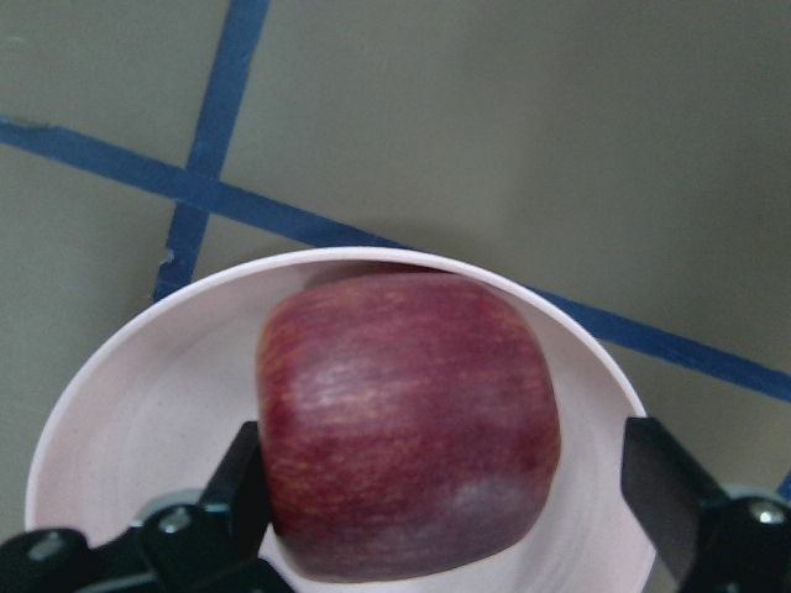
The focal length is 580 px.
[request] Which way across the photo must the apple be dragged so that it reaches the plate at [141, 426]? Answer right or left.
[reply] Left.
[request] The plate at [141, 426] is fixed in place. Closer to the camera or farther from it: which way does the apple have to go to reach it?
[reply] Farther.
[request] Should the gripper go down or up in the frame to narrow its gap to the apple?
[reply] Up.
